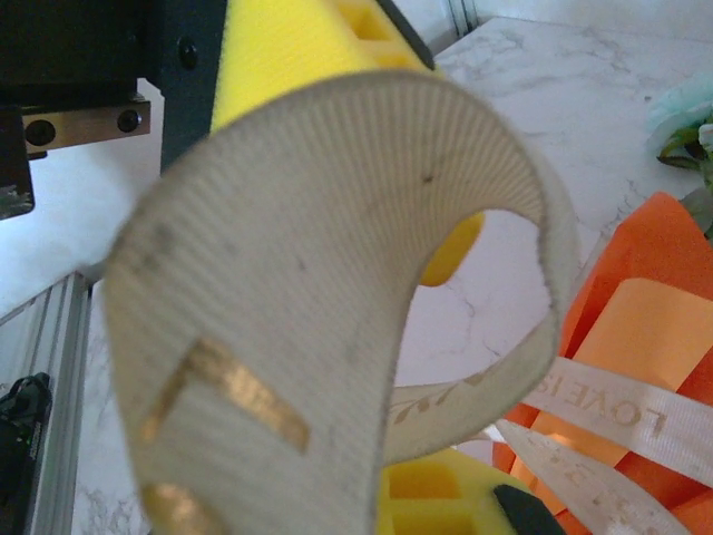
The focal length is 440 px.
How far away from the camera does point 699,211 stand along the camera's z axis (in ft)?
0.873

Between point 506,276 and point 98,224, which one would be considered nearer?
point 506,276

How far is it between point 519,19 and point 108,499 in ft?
2.394

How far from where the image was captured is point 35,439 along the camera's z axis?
0.426 meters

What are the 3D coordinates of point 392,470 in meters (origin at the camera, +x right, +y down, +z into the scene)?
(0.006, 0.032, 0.070)

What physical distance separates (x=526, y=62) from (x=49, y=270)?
0.721 m

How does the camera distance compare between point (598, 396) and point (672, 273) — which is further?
point (672, 273)

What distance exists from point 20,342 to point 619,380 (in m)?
0.691

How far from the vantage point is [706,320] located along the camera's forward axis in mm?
156

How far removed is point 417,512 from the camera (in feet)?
0.194

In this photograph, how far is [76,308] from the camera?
23.51 inches

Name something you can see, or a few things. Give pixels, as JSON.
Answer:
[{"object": "ribbon", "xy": [335, 223]}]

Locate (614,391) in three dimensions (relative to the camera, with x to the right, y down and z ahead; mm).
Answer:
(99, 46, 166)

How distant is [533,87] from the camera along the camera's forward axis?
482 millimetres

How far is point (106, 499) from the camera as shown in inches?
13.65

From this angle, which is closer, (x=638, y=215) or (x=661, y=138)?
(x=638, y=215)

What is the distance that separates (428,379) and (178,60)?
0.255m

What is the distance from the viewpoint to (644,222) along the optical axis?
0.247m
